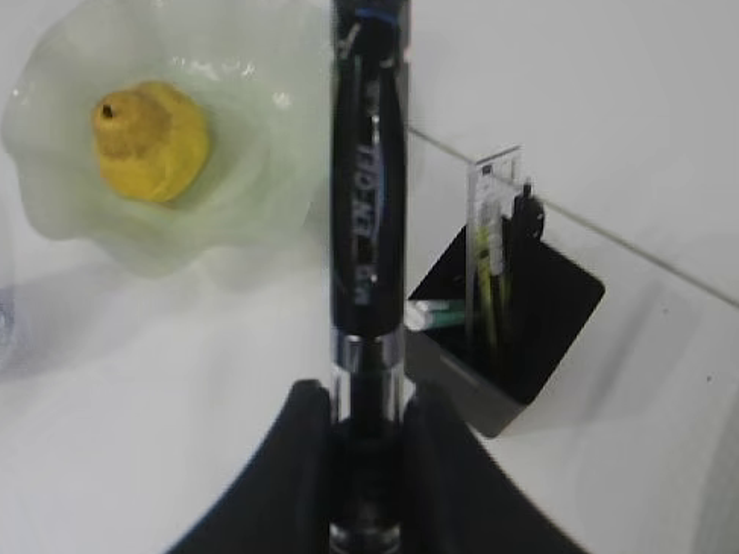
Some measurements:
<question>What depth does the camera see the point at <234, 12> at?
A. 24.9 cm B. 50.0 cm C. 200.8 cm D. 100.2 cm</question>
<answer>B. 50.0 cm</answer>
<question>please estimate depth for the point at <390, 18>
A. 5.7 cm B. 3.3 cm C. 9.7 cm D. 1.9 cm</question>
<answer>C. 9.7 cm</answer>
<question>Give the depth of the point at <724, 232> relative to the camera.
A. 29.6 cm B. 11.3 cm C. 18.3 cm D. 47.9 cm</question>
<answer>D. 47.9 cm</answer>
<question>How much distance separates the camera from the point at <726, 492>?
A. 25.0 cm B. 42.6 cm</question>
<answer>B. 42.6 cm</answer>
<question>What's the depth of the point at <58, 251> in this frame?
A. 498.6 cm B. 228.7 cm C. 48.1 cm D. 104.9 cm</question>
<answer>C. 48.1 cm</answer>
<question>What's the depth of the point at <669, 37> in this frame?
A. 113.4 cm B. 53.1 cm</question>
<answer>B. 53.1 cm</answer>
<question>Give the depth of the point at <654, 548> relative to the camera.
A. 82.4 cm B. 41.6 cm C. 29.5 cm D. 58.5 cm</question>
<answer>B. 41.6 cm</answer>
